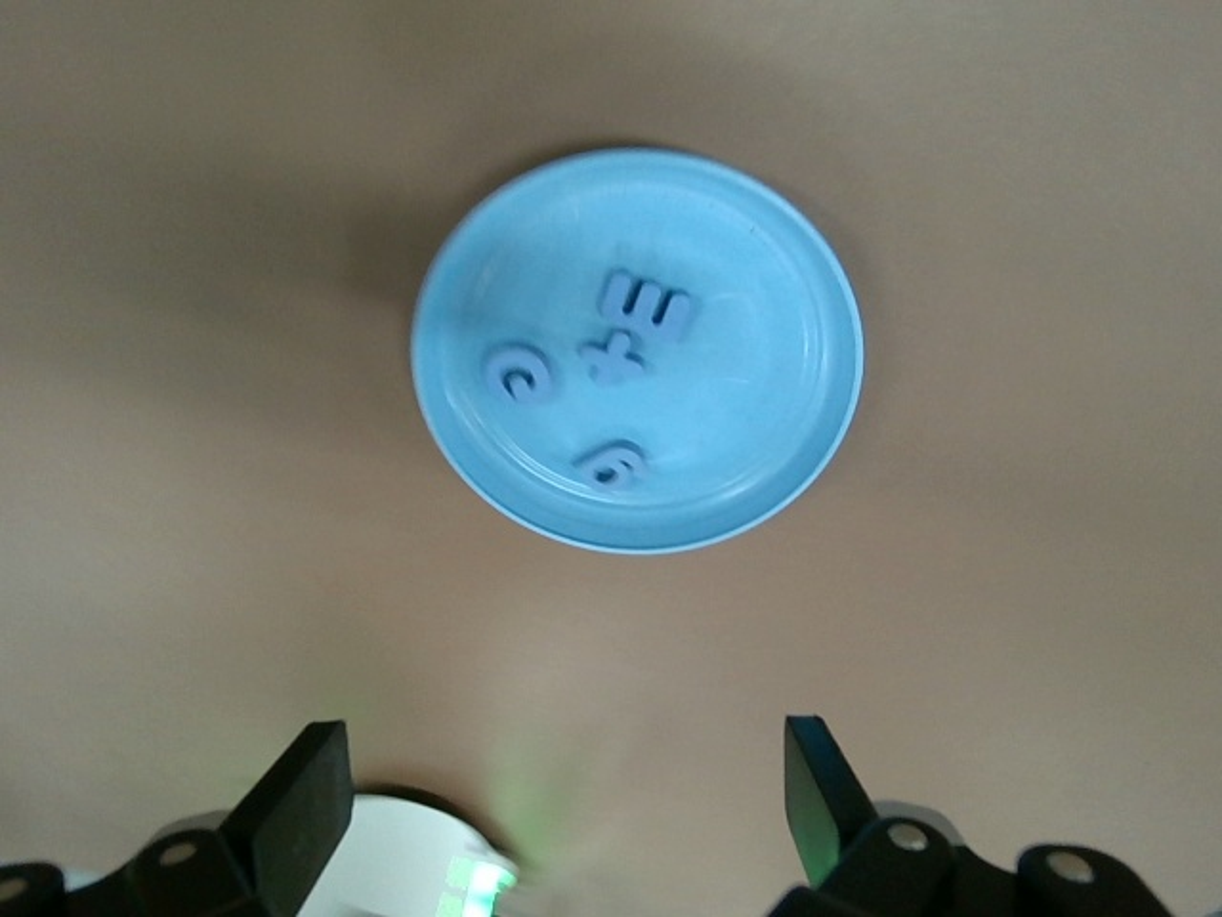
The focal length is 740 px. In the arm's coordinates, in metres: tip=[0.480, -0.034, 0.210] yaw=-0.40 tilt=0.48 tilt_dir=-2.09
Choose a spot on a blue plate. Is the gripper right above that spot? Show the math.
Blue plate: pixel (638, 362)
Where the gripper would land: (613, 341)
Gap right in the image ≈ 0.012 m
Gap up in the image ≈ -0.009 m
Image right, in the arm's axes = (cos(yaw), sin(yaw)) = (cos(-0.40), sin(-0.40)) = (0.921, -0.389)
Image up, in the arm's axes = (-sin(yaw), cos(yaw)) = (0.389, 0.921)
Move = gap right × image right + gap up × image up = 0.012 × (0.921, -0.389) + (-0.009) × (0.389, 0.921) = (0.008, -0.013) m
Goal = tip + move = (0.480, -0.034) + (0.008, -0.013) = (0.488, -0.047) m
Distance to move = √(0.008² + (-0.013)²) = 0.015 m
Lined up (within 0.02 m)? 0.015 < 0.02, so yes
